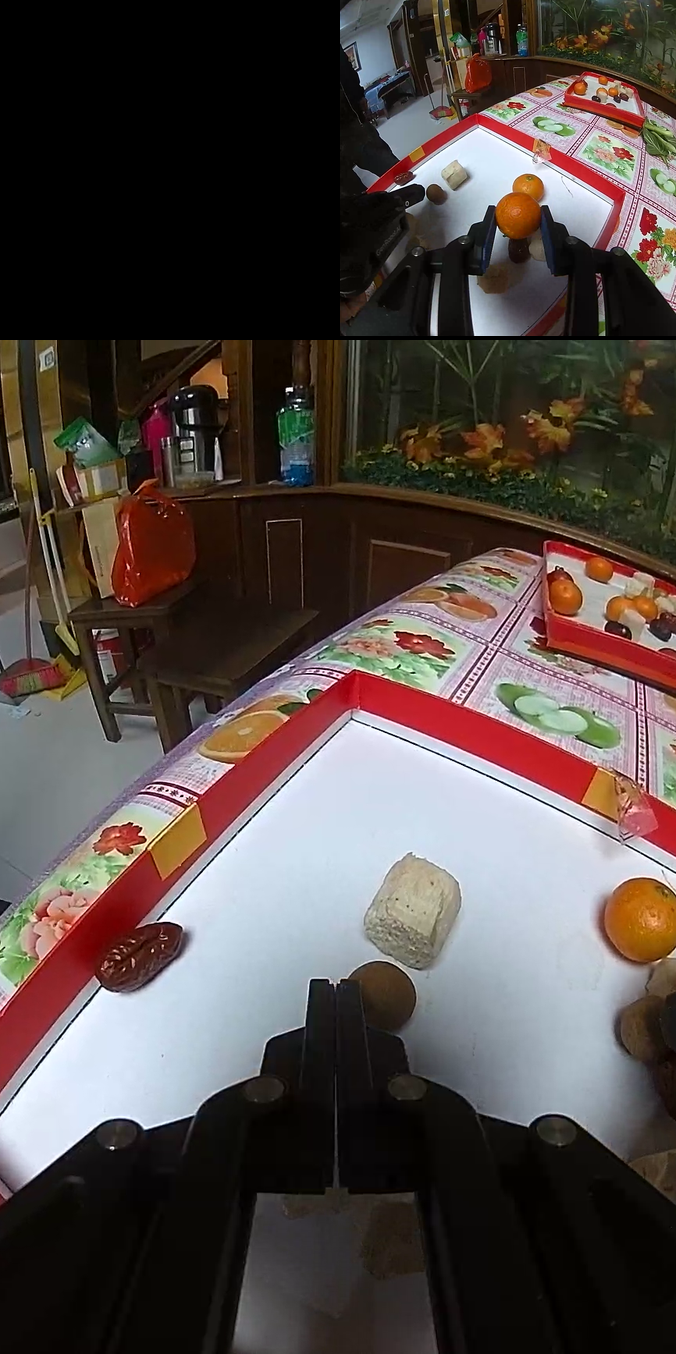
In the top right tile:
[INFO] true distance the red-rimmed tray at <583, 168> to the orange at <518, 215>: 11.5 centimetres.
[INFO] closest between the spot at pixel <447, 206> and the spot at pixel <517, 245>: The spot at pixel <517, 245>.
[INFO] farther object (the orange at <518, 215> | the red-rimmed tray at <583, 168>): The red-rimmed tray.
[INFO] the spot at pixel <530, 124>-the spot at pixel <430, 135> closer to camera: The spot at pixel <530, 124>.
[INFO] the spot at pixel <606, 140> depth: 24.7 centimetres.
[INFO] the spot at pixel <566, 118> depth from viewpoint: 30.4 centimetres.
